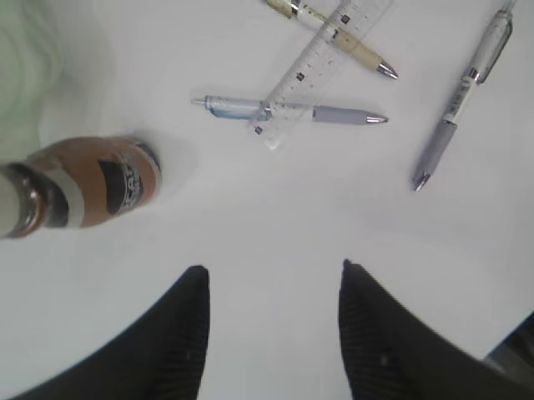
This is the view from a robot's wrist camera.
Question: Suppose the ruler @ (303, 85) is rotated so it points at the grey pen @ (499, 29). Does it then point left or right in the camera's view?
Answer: right

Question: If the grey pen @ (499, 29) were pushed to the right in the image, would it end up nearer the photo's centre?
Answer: no

